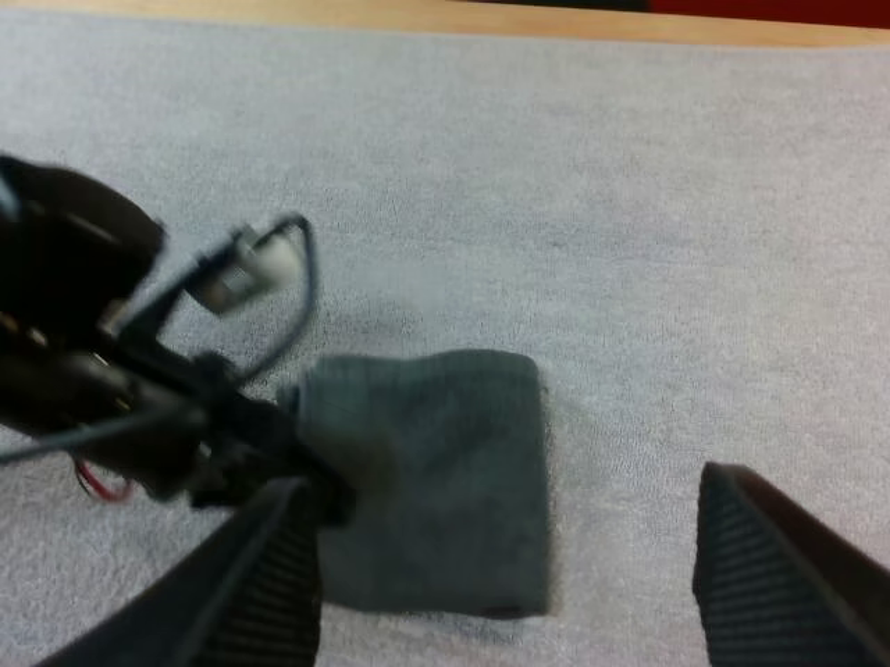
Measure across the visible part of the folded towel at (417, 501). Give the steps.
Actual size ≈ 14.9 cm
Edge pixels: (410, 359), (423, 611)
Apparent size = √((423 - 410)² + (611 - 359)²) = 252 px
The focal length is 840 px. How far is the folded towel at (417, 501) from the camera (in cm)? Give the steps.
Distance = focal length · actual size / apparent size = 840 · 14.9 / 252 = 49.7 cm
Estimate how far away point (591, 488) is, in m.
0.46
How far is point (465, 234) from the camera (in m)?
0.56
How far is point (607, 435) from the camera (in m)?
0.48
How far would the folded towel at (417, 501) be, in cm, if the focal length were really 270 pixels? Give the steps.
Distance = focal length · actual size / apparent size = 270 · 14.9 / 252 = 16.0 cm
